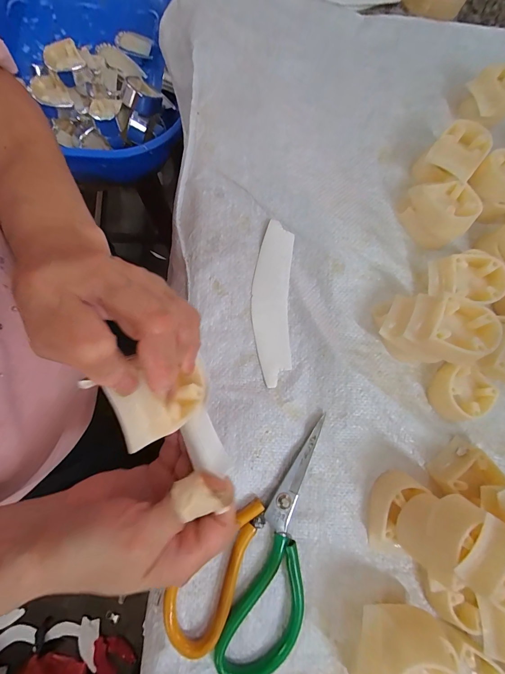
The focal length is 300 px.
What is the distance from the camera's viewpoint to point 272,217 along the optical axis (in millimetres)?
290

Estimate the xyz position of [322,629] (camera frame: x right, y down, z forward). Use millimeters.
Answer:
(55, 227, 233)

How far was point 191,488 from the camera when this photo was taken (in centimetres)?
16.8

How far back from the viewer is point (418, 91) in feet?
1.17

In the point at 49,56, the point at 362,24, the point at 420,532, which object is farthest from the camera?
the point at 49,56

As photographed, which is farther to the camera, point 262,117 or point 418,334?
point 262,117

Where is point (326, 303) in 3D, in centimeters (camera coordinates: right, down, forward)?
(7.0, -3.1, 28.5)

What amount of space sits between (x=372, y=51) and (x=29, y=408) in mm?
506

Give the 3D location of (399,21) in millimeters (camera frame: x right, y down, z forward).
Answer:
(178, -381, 363)

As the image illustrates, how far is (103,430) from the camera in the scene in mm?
297

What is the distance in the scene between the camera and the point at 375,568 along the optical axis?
9.72 inches

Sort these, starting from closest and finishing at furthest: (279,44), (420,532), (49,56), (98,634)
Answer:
(420,532) < (279,44) < (49,56) < (98,634)

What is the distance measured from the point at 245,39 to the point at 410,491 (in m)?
0.47

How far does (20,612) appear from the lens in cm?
79.5

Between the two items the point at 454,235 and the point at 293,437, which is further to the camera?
the point at 454,235

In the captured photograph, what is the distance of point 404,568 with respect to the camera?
0.823 feet

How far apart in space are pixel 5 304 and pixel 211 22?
342mm

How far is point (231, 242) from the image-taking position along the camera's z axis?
281 mm

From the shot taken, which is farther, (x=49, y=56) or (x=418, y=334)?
(x=49, y=56)

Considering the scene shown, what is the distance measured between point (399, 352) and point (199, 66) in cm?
34.4

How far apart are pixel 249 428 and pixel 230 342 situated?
0.07 m

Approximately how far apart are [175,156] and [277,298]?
1.151 ft

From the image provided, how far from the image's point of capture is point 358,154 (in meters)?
0.32
